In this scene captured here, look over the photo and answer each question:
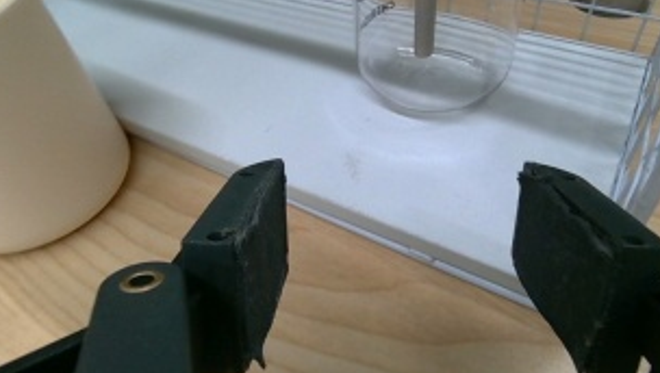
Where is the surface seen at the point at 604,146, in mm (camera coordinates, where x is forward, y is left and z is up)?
(186, -113, 17)

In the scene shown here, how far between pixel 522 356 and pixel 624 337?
0.282 feet

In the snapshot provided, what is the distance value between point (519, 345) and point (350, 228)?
7.6cm

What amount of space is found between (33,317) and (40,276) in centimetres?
2.0

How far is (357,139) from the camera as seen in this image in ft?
0.679

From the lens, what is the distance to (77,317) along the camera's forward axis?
7.24 inches

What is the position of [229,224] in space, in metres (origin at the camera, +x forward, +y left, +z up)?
(0.078, 0.016, -0.006)

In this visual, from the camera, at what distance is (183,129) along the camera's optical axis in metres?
0.227

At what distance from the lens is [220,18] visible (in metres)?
0.298

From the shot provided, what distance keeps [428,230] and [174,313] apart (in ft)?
0.396

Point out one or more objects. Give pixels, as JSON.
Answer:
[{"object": "clear glass beaker", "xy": [437, 14]}]

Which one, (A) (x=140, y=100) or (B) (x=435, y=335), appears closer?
(B) (x=435, y=335)

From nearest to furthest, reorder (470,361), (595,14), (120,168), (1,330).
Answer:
(470,361)
(1,330)
(120,168)
(595,14)

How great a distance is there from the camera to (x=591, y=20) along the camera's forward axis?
276 millimetres

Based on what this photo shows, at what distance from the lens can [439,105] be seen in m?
0.202

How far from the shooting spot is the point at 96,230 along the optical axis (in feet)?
0.696

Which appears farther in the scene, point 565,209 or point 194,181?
point 194,181

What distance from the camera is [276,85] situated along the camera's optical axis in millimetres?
242
